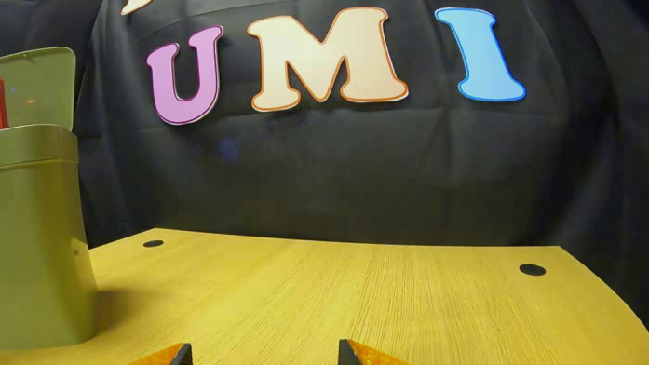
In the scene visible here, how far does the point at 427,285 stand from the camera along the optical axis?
42.7cm

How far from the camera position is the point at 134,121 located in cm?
82.5

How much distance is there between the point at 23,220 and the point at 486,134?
2.523 feet

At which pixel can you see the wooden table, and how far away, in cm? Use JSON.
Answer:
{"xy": [323, 302], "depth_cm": 38.4}

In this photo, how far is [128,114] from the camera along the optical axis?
816 mm

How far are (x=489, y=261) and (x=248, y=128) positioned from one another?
0.644 meters

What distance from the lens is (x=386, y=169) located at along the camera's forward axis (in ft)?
2.071

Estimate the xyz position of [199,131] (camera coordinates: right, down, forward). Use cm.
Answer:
(-33.3, -16.6, 74.9)

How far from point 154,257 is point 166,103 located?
1.696 feet

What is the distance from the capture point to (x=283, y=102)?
0.673 m

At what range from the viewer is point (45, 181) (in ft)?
0.642

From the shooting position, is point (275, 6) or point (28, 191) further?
point (275, 6)

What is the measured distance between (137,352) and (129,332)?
0.167 feet

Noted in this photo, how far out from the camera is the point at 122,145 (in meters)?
0.817

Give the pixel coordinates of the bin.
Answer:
[10, 245]

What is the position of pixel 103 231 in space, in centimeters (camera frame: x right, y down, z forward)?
(-75.1, 17.3, 79.3)

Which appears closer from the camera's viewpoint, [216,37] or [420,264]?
[420,264]

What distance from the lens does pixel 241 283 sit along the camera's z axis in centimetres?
44.6

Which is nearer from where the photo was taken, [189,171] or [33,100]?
[33,100]
